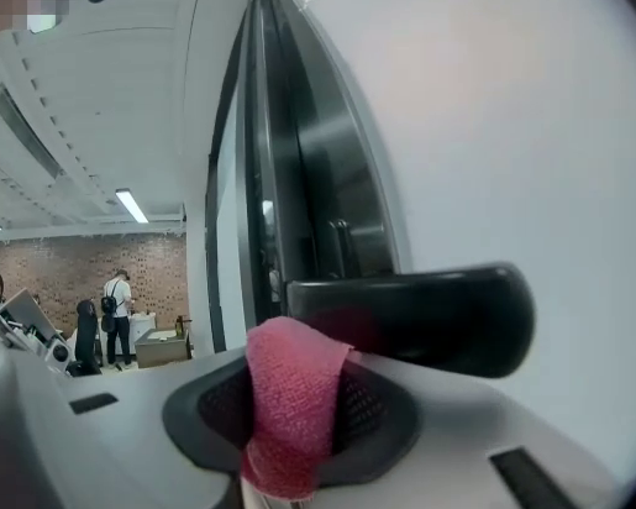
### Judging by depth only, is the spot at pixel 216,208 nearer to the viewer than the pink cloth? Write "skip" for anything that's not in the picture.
No

